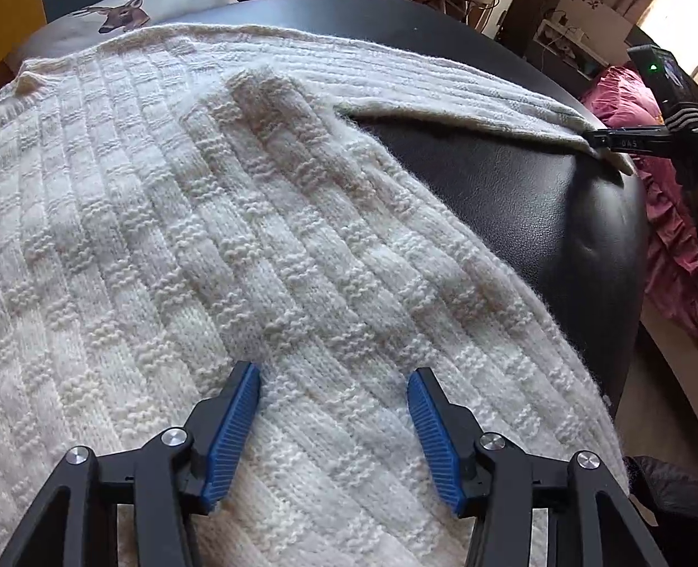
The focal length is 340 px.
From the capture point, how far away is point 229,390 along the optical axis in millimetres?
96

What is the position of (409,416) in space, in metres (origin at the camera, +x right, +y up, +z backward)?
(0.022, -0.048, -0.116)

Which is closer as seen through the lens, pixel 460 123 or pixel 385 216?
pixel 385 216

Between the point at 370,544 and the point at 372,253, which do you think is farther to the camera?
the point at 372,253

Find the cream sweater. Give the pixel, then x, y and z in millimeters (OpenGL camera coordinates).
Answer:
[154,248], at (-80, 14, -125)

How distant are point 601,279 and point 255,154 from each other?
23.8 centimetres

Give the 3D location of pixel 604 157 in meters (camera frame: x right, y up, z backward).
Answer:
(0.303, 0.146, -0.301)

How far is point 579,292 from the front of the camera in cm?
18.2

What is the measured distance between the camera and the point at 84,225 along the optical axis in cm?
12.2

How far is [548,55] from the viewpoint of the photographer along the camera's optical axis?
1.696m

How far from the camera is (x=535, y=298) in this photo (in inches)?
6.03

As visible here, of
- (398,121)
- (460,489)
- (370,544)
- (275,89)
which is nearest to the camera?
(460,489)

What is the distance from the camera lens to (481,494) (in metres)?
0.063

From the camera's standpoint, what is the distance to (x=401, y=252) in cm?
15.0

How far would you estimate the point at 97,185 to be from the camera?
134 millimetres

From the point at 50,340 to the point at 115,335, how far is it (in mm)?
33

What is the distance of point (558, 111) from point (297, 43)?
285 mm

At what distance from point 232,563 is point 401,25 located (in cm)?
52.3
